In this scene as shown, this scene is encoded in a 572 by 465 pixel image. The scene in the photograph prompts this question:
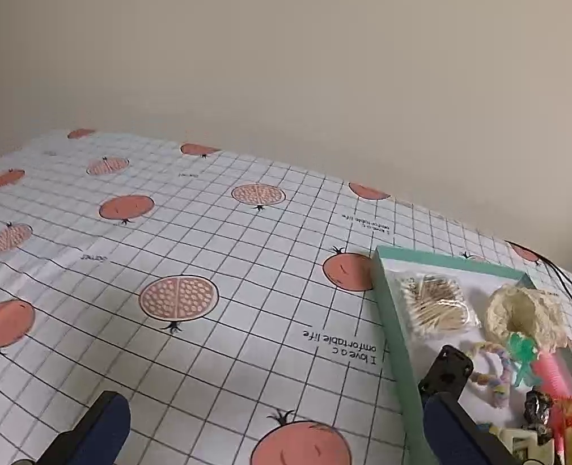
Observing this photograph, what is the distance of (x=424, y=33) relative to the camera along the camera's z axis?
0.458m

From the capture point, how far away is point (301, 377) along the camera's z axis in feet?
0.840

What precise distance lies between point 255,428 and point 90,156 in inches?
21.23

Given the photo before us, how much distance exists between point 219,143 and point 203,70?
15.1 centimetres

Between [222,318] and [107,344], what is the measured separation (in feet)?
0.339

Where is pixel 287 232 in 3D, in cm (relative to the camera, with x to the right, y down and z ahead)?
(0.1, 0.0, 41.8)

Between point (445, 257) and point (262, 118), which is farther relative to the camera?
point (262, 118)

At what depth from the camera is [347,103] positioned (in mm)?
556

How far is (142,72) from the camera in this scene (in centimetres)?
62.9

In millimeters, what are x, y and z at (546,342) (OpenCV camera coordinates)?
(279, 101, 280)

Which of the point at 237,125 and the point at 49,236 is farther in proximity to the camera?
the point at 237,125

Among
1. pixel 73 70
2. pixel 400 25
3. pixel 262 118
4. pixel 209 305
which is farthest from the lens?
pixel 73 70

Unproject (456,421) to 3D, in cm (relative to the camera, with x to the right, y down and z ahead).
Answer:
(5.0, 5.1, 8.0)

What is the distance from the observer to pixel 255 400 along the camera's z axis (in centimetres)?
23.3

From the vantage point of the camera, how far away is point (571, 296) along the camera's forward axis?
0.417 metres

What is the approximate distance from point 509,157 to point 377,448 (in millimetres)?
518

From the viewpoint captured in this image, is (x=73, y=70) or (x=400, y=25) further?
(x=73, y=70)

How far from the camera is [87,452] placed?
0.066m

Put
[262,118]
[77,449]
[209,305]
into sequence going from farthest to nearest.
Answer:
1. [262,118]
2. [209,305]
3. [77,449]

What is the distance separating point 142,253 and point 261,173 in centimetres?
25.1

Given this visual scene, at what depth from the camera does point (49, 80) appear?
0.701 m

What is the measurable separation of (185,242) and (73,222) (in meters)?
0.158

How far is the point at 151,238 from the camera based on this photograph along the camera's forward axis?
371 mm
